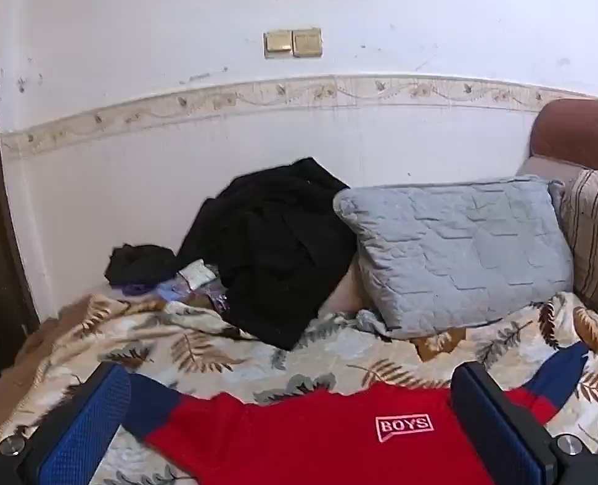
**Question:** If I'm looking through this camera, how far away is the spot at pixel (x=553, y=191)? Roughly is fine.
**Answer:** Roughly 87 centimetres.

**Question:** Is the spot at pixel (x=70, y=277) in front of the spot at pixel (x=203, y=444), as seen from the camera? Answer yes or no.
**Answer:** No.

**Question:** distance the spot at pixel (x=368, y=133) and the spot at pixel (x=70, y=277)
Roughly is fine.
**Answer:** Roughly 117 centimetres.

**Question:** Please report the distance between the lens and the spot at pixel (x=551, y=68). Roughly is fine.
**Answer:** Roughly 104 centimetres.

